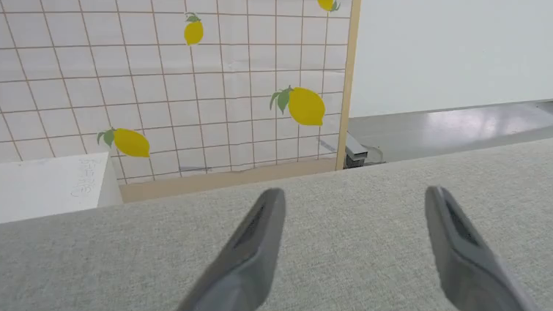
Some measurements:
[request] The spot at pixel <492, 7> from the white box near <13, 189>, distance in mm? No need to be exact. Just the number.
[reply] 1171
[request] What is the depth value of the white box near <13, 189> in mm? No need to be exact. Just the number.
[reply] 619
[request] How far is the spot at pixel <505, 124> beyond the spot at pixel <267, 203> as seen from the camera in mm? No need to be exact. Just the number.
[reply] 1049
